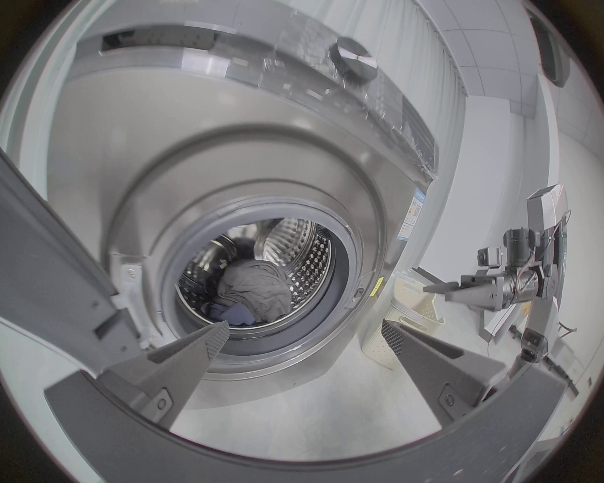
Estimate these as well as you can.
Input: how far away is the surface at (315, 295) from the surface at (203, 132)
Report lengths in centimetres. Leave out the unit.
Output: 36.2
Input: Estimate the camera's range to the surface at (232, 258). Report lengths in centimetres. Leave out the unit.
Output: 45.6
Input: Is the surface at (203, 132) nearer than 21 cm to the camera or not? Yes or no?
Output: Yes
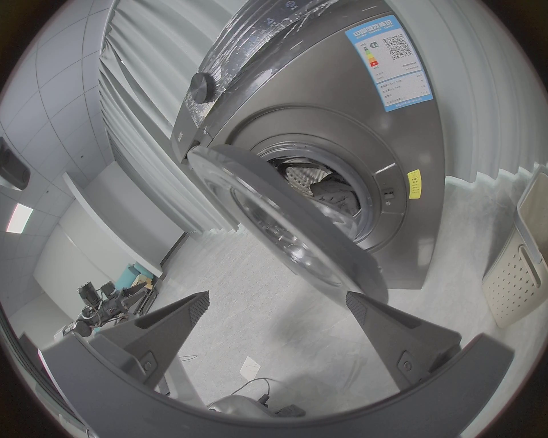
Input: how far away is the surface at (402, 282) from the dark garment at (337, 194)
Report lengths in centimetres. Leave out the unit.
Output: 37.7
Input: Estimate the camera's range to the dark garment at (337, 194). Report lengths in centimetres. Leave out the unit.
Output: 41.5
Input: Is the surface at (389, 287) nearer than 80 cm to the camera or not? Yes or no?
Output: Yes
